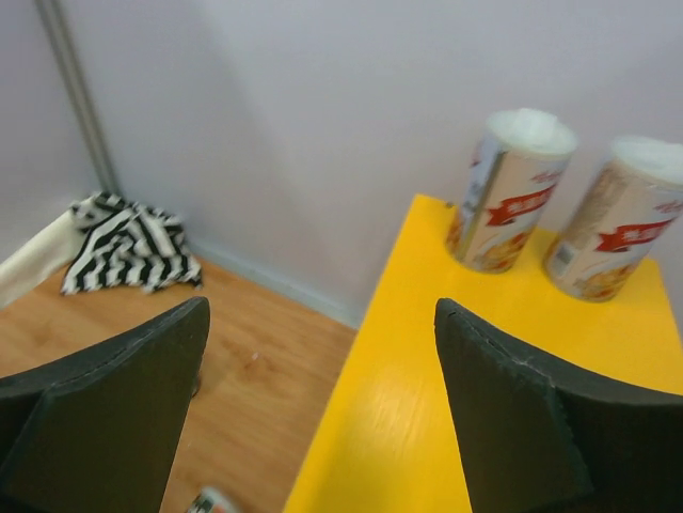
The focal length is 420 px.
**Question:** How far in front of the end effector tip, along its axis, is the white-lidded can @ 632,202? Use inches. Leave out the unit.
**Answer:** 5.0

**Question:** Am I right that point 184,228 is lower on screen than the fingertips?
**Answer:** no

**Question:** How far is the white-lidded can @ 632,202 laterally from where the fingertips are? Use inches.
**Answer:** right by 8.2

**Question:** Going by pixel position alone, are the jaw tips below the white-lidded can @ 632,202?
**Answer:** yes

